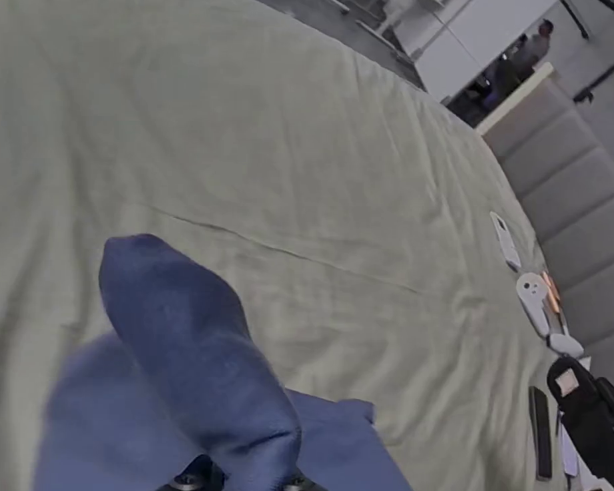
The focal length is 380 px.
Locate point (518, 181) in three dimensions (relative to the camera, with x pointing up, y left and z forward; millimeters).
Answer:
(216, -672, 1094)

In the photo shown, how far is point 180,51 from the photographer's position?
496 millimetres

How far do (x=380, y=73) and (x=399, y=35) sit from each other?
3482 mm

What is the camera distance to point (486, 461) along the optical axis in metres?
0.414

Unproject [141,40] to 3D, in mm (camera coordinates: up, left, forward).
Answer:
(302, 221, 461)

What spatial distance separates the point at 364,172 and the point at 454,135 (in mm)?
620

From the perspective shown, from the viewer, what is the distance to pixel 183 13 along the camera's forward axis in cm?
58.1

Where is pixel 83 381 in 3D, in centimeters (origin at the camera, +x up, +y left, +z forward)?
(-8.8, 14.5, 20.8)

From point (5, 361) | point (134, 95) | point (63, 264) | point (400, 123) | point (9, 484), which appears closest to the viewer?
point (9, 484)

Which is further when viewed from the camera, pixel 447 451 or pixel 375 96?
pixel 375 96

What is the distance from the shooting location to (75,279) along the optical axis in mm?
242

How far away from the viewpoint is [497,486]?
40.4 centimetres

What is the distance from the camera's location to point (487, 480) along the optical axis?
39.6 centimetres

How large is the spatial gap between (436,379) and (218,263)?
0.297m

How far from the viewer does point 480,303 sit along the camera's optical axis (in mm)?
602

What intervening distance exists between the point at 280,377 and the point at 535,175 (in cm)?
109.3

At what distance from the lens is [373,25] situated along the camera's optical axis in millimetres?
3856

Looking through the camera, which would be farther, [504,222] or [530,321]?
[504,222]

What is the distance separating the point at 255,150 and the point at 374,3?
5.093 meters

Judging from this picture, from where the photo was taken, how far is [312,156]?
519mm

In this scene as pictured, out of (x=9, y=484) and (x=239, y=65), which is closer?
(x=9, y=484)

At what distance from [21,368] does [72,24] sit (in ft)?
1.533

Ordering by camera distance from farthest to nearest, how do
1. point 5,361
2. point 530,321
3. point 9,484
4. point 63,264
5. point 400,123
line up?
point 400,123 > point 530,321 > point 63,264 > point 5,361 > point 9,484
